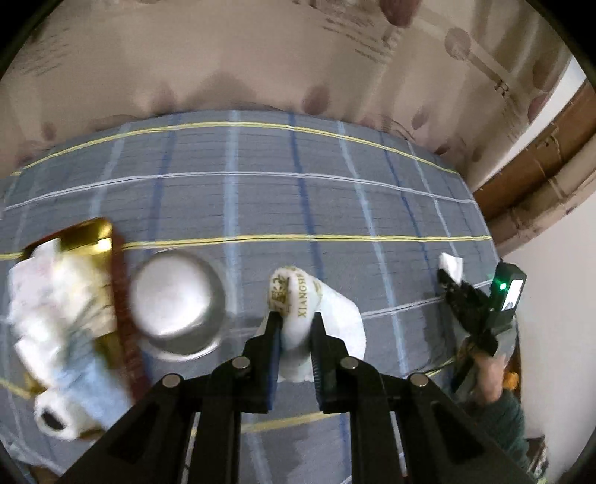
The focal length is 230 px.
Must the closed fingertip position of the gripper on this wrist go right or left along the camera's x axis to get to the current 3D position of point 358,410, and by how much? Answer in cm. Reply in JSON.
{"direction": "right", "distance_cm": 1.8}

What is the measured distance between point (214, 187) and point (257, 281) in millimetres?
141

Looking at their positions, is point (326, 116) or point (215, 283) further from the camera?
point (326, 116)

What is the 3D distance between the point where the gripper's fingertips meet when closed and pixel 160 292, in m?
0.133

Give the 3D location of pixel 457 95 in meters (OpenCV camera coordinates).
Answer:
(0.377, -0.369, 0.322)

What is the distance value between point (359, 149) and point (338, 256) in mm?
241

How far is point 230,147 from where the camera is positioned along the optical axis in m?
0.318

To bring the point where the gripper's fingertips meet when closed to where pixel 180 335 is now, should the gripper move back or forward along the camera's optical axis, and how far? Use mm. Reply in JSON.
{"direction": "forward", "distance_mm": 47}

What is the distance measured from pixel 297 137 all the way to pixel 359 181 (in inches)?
5.24

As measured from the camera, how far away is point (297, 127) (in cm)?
36.3

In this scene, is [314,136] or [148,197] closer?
[148,197]

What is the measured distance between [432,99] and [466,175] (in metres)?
0.314

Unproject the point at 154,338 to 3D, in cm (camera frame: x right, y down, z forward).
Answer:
(-12.5, 7.3, 16.8)

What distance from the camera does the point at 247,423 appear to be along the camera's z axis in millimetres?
188

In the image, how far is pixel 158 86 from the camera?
9.69 inches

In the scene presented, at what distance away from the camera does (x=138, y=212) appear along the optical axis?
243mm

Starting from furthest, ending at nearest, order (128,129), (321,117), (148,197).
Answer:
(321,117) → (128,129) → (148,197)

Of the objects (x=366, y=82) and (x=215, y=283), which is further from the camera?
(x=366, y=82)

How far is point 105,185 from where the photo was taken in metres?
0.240

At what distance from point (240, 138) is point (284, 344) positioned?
1.079 feet

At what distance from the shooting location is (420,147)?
1.605 feet

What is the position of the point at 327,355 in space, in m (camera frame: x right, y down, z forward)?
(0.013, 0.038, 0.081)

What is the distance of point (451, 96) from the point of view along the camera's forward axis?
328mm

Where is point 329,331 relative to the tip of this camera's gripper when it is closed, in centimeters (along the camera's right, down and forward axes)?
(2.1, 0.8, -0.5)

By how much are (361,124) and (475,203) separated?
39.3 centimetres

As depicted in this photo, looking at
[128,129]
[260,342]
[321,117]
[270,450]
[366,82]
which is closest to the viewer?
[260,342]

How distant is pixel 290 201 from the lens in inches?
12.18
